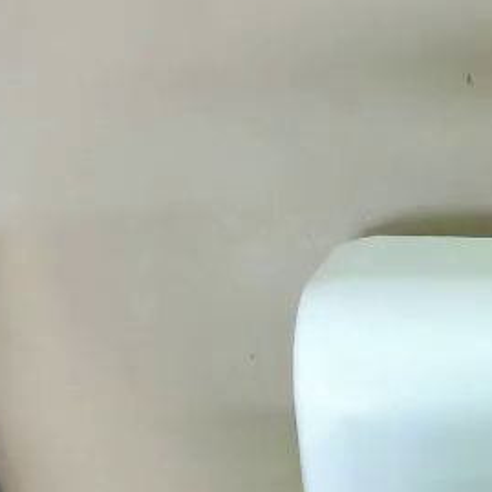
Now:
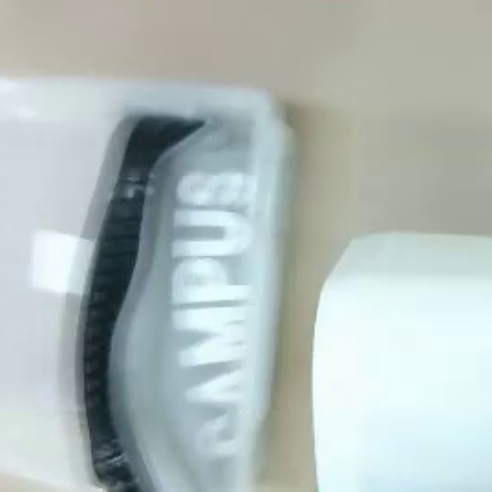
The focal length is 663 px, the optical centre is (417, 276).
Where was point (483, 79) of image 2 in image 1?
[186, 111]
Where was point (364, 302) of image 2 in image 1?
moved
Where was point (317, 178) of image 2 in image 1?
out of view
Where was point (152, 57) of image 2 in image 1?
out of view
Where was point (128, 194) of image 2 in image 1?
out of view
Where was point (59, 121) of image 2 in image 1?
out of view
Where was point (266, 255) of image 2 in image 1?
out of view
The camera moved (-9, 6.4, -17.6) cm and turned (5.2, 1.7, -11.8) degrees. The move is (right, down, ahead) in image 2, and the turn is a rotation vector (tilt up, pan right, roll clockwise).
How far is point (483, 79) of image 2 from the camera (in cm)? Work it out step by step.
Match in image 1: (186, 111)
Lens distortion: too large to triangulate
Depth by eye: about 33.6 cm
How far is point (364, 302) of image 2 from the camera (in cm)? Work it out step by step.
Match in image 1: it moved, so can't triangulate
Depth by eye: about 9.8 cm
